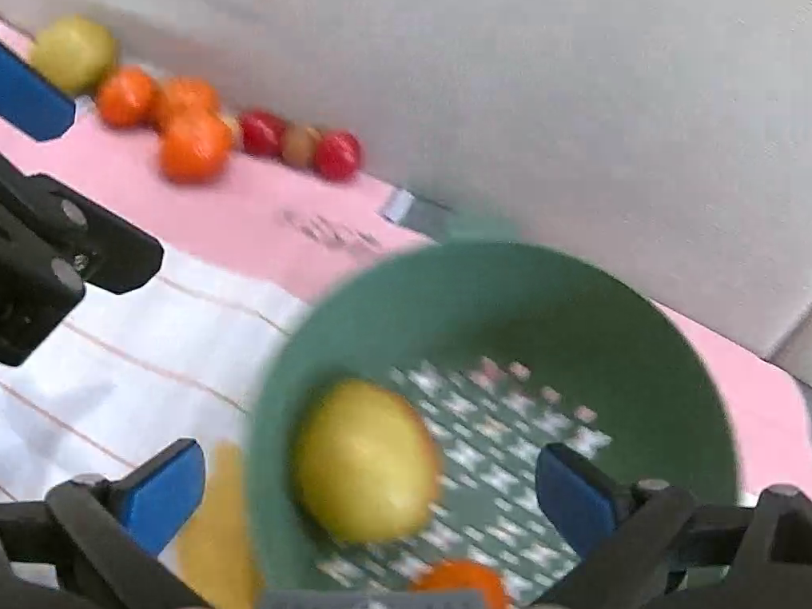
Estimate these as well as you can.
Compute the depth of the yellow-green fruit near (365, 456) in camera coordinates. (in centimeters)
approximately 21.9 centimeters
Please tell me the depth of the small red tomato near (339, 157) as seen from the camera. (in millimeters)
approximately 364 millimeters
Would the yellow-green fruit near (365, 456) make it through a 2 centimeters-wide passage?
no
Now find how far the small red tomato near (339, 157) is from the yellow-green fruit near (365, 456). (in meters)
approximately 0.210 meters
